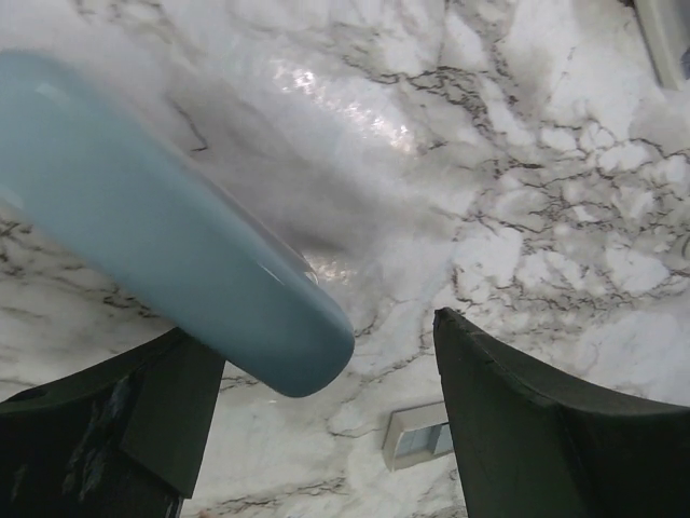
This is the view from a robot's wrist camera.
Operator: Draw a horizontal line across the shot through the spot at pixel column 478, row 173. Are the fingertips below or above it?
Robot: below
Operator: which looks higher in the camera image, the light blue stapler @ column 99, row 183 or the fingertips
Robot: the light blue stapler @ column 99, row 183
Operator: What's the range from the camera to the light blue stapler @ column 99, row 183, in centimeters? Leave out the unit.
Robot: 8.2
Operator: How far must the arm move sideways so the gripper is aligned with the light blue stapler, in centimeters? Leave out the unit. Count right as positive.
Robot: -4.2
